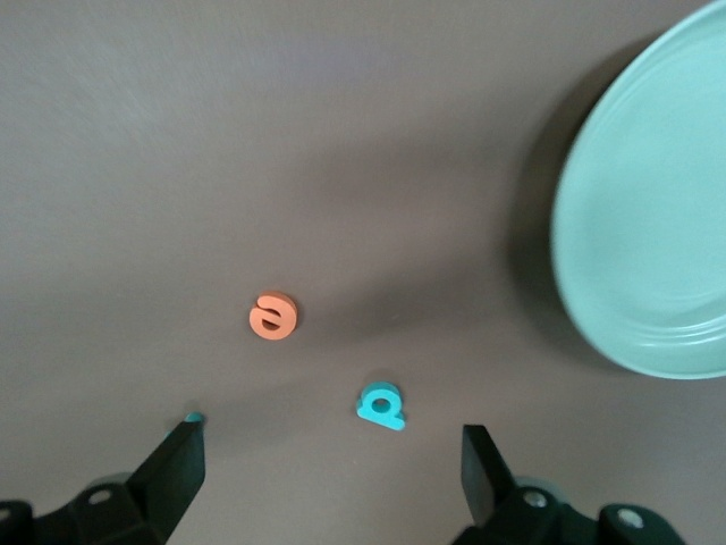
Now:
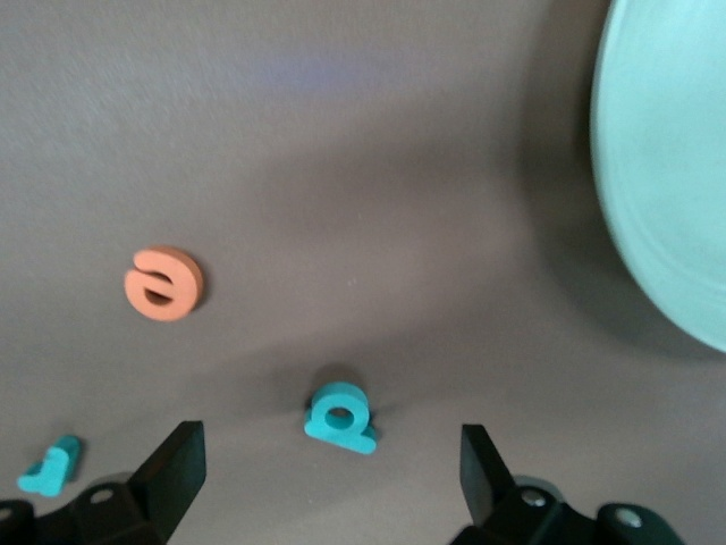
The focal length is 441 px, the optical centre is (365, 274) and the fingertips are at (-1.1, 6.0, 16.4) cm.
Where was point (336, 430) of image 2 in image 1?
[378, 414]
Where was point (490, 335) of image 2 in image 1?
[483, 352]
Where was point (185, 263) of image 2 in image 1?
[288, 303]
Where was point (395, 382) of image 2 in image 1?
[419, 380]
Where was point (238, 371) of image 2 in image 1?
[317, 372]
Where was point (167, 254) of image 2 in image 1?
[277, 297]
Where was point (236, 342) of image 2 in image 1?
[317, 353]
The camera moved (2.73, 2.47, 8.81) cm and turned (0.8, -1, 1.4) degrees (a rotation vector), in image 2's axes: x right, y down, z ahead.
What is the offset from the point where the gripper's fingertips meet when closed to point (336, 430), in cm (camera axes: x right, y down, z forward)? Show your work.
Same point in image 1: (378, 414)
Lens distortion: small
With the camera's turn undone = (378, 414) rotated by (-0.8, 1, -1.4) degrees = (389, 420)
Disparity in x = 389 - 336 = 53 px
Pixels from centre = 389 - 365 = 24 px
Depth = (focal length · move right - pixels from centre · move ahead) / disparity = (441 · 2.73 - 24 · 8.81) / 53 = (1203.93 - 211.44) / 53 = 992.49 / 53 = 18.7 cm
Right of the camera = (x - centre x) · depth / focal length = (336 - 365) · 18.7 / 441 = -1.2 cm
Down from the camera = (y - centre y) · depth / focal length = (430 - 274) · 18.7 / 441 = 6.6 cm
Offset = (right, down, depth) - fingertips = (-1.2, 6.6, 18.7) - (-1.1, 6.0, 16.4) = (-0.1, 0.6, 2.3) cm
Between the fingers? no
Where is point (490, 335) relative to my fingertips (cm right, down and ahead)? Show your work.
Same point in image 1: (483, 352)
Lens distortion: small
With the camera's turn undone = (483, 352) rotated by (-0.8, 1, -1.4) degrees = (494, 356)
Disparity in y = 356 - 335 = 21 px
Pixels from centre = 356 - 274 = 82 px
Depth = (focal length · move down - pixels from centre · move ahead) / disparity = (441 · 2.47 - 82 · 8.81) / 21 = (1089.27 - 722.42) / 21 = 366.85 / 21 = 17.5 cm
Right of the camera = (x - centre x) · depth / focal length = (490 - 365) · 17.5 / 441 = 5.0 cm
Down from the camera = (y - centre y) · depth / focal length = (335 - 274) · 17.5 / 441 = 2.4 cm
Offset = (right, down, depth) - fingertips = (5.0, 2.4, 17.5) - (-1.1, 6.0, 16.4) = (6.1, -3.6, 1.1) cm
Between the fingers? no
